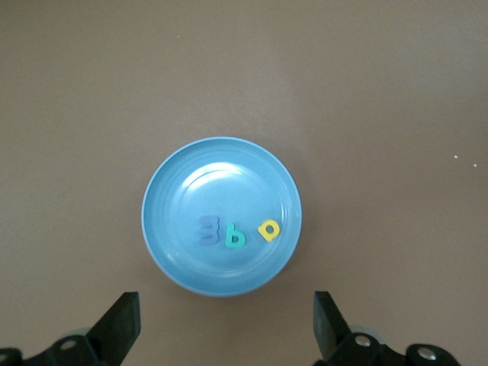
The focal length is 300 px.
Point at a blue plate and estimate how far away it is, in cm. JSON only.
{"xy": [223, 206], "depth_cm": 38.5}
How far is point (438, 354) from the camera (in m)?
0.093
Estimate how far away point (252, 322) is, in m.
0.395
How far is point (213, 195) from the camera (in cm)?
38.4
